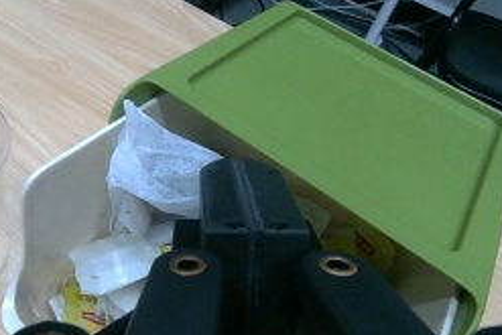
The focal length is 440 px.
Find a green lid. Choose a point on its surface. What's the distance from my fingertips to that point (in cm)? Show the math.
Where the fingertips would meet: at (226, 210), depth: about 11.2 cm
Green lid: at (389, 141), depth: about 18.6 cm
Forward = object depth - fingertip depth = 18.6 - 11.2 = 7.4 cm
Right of the fingertips: about 7.5 cm
Down from the fingertips: about -2.4 cm
Distance = sqrt(forward^2 + right^2 + down^2) = sqrt(7.4^2 + 7.5^2 + (-2.4)^2) = 10.8 cm
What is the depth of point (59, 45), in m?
0.40
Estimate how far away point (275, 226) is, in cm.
8.5
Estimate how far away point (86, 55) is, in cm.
39.3
